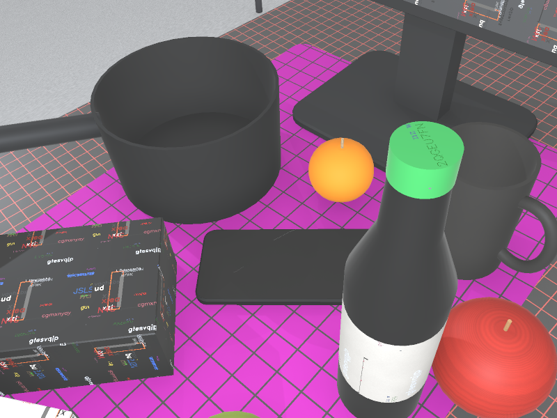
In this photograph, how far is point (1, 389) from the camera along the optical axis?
0.398m

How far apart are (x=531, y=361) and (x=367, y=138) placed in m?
0.290

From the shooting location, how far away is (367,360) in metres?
0.315

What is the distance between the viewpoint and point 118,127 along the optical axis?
545 mm

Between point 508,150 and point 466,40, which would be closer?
point 508,150

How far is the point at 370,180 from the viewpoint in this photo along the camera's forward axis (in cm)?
49.4

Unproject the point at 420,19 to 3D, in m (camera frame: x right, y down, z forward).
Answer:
(0.134, -0.179, 0.516)

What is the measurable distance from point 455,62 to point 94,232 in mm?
371

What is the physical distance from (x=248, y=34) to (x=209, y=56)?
18.7 cm

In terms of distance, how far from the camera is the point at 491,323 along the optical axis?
344mm

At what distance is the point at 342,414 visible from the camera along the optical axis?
384mm

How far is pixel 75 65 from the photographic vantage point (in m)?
2.053

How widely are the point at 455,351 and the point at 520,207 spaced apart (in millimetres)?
119

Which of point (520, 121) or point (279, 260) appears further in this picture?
point (520, 121)

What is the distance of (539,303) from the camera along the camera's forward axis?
17.14 inches

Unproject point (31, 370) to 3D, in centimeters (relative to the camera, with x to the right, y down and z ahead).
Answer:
(-17.3, 11.3, 38.2)

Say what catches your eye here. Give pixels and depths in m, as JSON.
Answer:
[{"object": "monitor", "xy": [429, 73], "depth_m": 0.545}, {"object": "phone", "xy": [274, 266], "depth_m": 0.462}, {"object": "pot", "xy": [179, 113], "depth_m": 0.608}, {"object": "mug", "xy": [494, 208], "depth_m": 0.387}]
